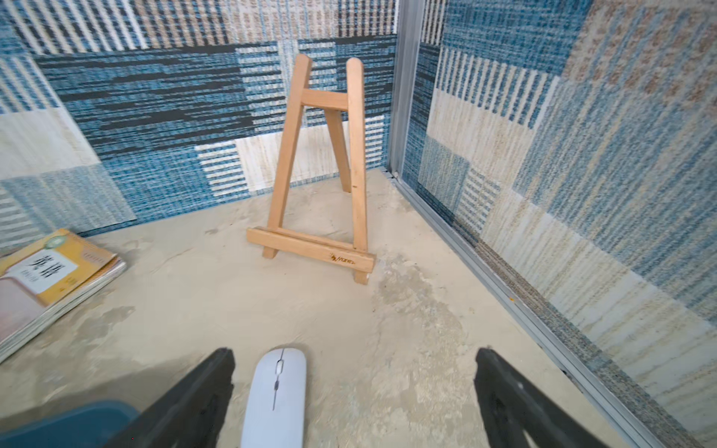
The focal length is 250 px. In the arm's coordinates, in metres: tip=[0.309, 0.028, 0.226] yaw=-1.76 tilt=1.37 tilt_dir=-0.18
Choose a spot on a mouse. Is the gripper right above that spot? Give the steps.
Mouse: at (277, 392)
Spot straight below the gripper: below the picture
Error right in the picture: about -0.083 m
Error up in the picture: about 0.057 m
Picture right, in the arm's axes = (cos(yaw), sin(yaw)) = (cos(-1.76), sin(-1.76)) = (-0.188, -0.982)
Picture up, in the arm's axes = (-sin(yaw), cos(yaw)) = (0.982, -0.188)
Move = error right * picture right + error up * picture up = -0.083 * (-0.188, -0.982) + 0.057 * (0.982, -0.188) = (0.072, 0.071) m
Goal = tip + move = (0.309, 0.028) + (0.072, 0.071) = (0.381, 0.099) m
Length of the move = sqrt(0.072^2 + 0.071^2) = 0.101 m
Lined up (within 0.02 m)? 0.101 >= 0.02, so no
